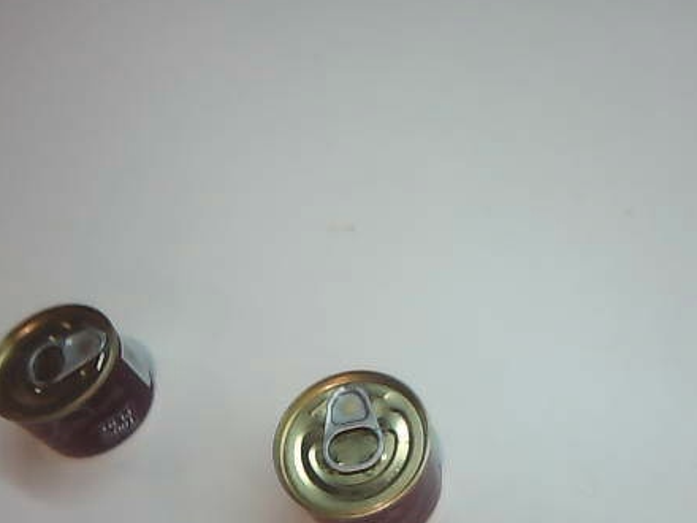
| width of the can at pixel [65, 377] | 6.4 centimetres. |
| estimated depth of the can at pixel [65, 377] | 28.3 centimetres. |
